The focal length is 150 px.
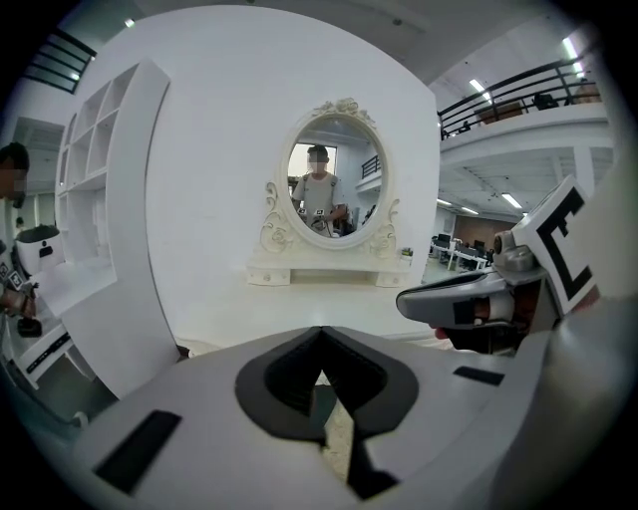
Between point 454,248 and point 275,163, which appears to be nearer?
point 275,163

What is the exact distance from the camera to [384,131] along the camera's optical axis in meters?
0.566

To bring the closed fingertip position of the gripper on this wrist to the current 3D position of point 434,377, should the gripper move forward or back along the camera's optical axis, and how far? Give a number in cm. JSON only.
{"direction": "back", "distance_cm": 6.8}

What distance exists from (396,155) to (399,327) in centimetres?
74.8

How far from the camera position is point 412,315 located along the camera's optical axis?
13.0 centimetres

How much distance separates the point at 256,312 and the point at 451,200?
621.0cm

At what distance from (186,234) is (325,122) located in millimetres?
829

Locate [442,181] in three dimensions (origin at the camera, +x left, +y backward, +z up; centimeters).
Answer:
(-344.3, -330.6, 206.8)

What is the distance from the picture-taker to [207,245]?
2.003ft

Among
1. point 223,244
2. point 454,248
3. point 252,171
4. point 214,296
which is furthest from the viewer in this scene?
point 454,248

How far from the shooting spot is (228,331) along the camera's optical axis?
318 millimetres

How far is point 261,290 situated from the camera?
0.532 metres

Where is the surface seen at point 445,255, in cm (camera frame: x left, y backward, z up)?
(-522.5, -522.9, -2.5)

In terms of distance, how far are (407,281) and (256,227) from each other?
0.732m

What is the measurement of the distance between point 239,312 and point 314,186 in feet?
1.822

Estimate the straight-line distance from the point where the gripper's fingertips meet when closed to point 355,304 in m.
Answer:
0.430

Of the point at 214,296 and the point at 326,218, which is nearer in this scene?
the point at 214,296

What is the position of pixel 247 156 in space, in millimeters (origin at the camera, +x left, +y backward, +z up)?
(305, -535, 416)

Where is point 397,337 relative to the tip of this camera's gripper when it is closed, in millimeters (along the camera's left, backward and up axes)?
(-202, -242, -170)

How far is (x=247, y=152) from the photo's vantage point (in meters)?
0.530

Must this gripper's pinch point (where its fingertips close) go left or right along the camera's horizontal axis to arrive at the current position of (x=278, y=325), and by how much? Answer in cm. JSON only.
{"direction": "left", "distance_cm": 11.8}

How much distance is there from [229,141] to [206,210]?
32.3cm

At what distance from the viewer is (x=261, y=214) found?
60.6cm

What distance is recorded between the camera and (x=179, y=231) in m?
0.575

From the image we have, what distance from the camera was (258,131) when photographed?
51.0 cm

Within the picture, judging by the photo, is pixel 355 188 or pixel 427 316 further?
pixel 355 188

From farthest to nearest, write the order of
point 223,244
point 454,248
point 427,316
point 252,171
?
point 454,248
point 223,244
point 252,171
point 427,316
